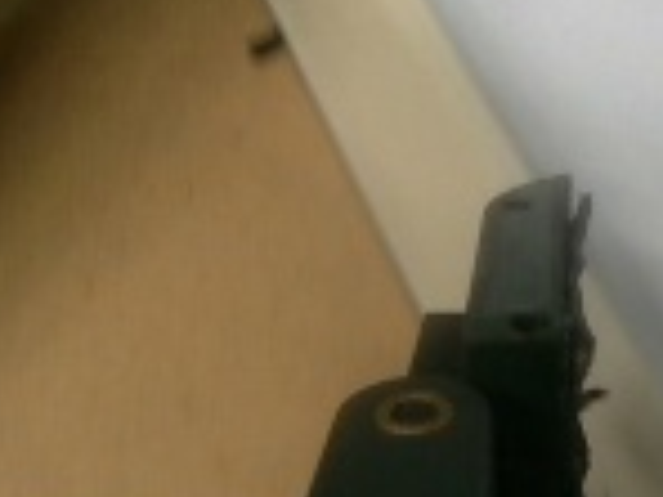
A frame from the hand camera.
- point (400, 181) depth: 6.2 inches
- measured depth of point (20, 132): 7.6 inches
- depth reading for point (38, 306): 6.9 inches
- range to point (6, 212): 7.3 inches
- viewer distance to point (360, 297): 6.0 inches
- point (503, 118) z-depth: 6.6 inches
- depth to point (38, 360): 6.6 inches
